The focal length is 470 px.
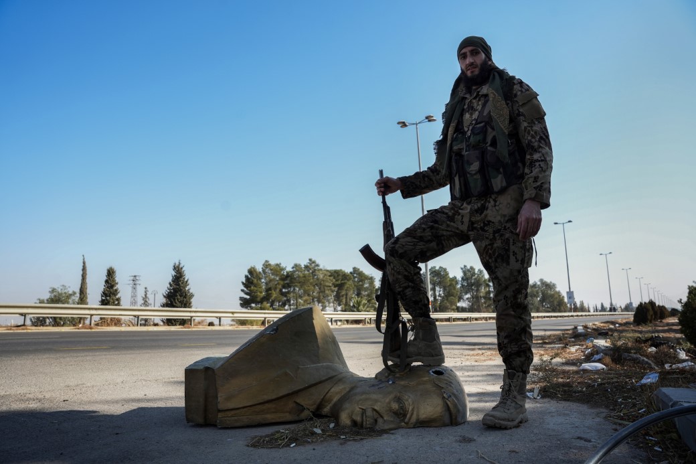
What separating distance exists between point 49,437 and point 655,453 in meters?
3.13

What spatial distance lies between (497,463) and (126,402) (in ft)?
10.0

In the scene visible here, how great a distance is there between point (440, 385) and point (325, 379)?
0.74m

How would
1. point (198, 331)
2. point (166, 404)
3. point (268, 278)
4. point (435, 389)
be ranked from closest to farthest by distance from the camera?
point (435, 389)
point (166, 404)
point (198, 331)
point (268, 278)

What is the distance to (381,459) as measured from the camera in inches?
83.1

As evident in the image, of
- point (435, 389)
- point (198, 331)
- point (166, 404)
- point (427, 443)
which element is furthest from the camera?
point (198, 331)

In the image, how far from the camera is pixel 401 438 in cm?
244

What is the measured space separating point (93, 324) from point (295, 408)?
17.6 m

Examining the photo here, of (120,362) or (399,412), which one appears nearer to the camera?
(399,412)

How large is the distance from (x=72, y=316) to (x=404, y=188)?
16951 mm

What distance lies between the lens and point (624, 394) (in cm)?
334

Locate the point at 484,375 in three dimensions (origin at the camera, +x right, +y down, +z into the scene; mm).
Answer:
(1495, 1579, 5145)

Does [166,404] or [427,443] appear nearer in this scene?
[427,443]

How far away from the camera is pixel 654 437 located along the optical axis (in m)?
2.28

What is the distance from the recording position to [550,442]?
2.32m

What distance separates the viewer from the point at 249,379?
299 cm

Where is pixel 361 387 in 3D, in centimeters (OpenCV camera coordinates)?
(9, 98, 295)

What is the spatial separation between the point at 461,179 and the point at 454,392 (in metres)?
1.35

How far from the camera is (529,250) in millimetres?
2904

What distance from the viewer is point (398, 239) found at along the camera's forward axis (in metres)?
3.09

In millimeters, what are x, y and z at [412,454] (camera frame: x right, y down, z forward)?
(300, 1030, 2174)

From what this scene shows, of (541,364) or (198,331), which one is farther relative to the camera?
(198,331)

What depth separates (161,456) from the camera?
7.53ft
